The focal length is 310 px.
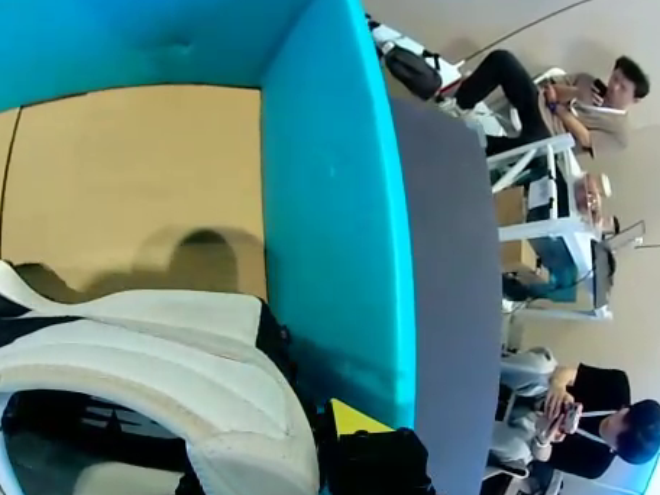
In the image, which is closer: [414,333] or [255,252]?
[414,333]

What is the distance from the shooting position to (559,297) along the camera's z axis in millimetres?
1193

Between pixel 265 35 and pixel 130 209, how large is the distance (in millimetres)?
148

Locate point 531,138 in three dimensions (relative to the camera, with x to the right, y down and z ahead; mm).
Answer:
(1022, -588, 1232)

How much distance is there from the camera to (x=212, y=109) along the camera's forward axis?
20.7cm

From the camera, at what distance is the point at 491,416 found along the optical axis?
34.1 cm

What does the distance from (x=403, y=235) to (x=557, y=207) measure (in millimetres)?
1042

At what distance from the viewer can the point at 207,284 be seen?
19.4cm

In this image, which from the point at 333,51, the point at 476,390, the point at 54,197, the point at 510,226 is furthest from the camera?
the point at 510,226

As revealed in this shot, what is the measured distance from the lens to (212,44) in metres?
0.162

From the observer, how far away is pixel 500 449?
78.8 centimetres

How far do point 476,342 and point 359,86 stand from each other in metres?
0.325

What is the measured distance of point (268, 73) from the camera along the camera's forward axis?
206 mm

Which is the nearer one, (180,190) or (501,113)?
(180,190)

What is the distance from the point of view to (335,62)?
0.406 feet

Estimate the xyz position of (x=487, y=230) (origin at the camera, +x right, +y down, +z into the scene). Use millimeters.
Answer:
(204, -27, 360)

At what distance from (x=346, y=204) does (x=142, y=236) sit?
0.465ft

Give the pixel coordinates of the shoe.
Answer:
(158, 369)
